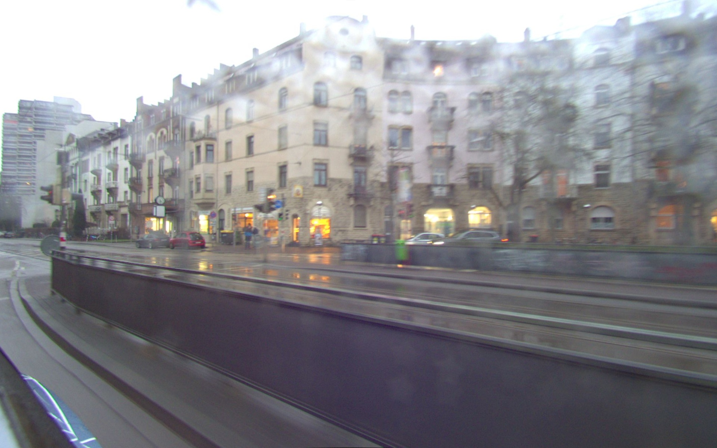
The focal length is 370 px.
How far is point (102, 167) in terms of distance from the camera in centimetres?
6344

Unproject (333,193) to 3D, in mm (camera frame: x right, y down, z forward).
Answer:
(-1713, -2450, 32645)

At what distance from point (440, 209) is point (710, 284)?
27.5 m

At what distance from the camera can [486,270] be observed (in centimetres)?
1130

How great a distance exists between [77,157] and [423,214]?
233 ft

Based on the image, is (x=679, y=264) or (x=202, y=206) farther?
(x=202, y=206)

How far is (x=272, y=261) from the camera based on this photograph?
18941 millimetres

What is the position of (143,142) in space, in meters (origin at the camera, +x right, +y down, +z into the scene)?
(-29.83, -11.16, 53.17)

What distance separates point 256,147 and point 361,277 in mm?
27479

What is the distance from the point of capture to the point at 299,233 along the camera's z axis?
36.0 meters

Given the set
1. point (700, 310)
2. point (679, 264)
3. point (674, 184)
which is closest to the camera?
point (700, 310)

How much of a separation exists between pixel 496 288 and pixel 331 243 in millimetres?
23815

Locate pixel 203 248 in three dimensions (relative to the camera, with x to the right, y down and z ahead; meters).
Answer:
(-13.46, 2.27, 33.47)

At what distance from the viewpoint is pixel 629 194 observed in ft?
104

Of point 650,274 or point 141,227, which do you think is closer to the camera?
point 650,274

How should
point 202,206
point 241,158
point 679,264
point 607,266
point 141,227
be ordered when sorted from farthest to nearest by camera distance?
1. point 141,227
2. point 202,206
3. point 241,158
4. point 607,266
5. point 679,264

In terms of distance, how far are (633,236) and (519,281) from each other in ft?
95.8

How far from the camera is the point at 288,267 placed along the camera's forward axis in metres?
14.5

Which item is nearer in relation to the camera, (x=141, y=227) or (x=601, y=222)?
(x=601, y=222)

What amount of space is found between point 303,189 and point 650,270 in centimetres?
2573

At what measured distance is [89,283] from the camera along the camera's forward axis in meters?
5.43

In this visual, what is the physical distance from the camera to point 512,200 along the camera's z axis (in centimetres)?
3061

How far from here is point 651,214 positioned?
31.0 metres
